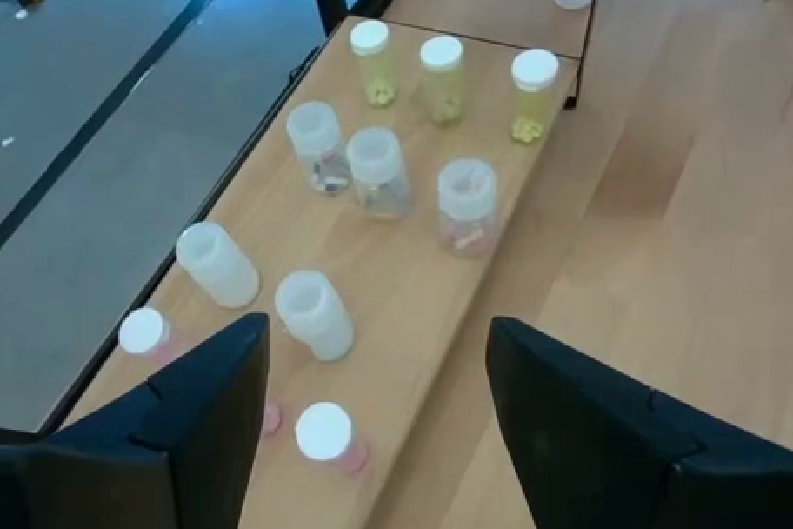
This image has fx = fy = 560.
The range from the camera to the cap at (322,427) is 10.3 inches.
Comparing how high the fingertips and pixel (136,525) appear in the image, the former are higher.
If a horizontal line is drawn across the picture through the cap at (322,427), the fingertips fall above it.
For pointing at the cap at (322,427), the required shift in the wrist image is down.
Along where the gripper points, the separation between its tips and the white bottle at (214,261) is 8.2 inches.
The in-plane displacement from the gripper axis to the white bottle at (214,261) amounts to 3.1 inches to the left and 2.5 inches down.
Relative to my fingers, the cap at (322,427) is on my left.
